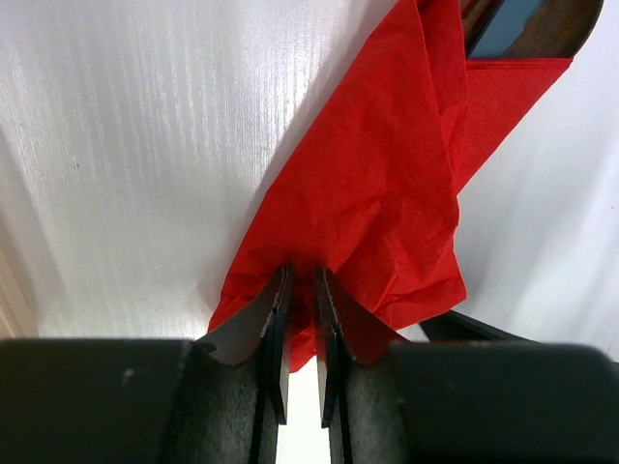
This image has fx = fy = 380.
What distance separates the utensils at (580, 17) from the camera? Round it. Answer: 0.15 meters
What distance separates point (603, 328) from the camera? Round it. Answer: 0.29 meters
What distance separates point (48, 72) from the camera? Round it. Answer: 0.11 meters
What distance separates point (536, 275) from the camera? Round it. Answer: 0.23 meters
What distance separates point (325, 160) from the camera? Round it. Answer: 0.14 meters
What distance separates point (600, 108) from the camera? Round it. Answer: 0.19 meters
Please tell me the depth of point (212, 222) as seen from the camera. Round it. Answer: 0.14 meters
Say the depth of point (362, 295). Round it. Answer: 0.15 meters
